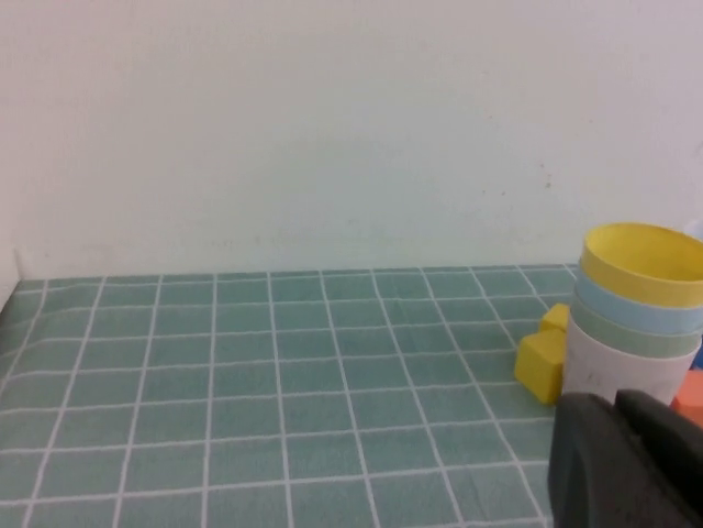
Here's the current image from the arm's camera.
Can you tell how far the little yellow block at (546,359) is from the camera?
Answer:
48.1 centimeters
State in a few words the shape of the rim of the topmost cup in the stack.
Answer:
Round, like a circle
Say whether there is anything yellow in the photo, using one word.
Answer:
Yes
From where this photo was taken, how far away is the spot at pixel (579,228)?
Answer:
68.9 centimeters
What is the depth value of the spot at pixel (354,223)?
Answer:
64.7 centimeters
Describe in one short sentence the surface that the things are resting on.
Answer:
They are on a green surface marked with a grid of pale lines.
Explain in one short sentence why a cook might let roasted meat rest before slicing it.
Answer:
Resting helps the meat keep more of its juices when it is cut.
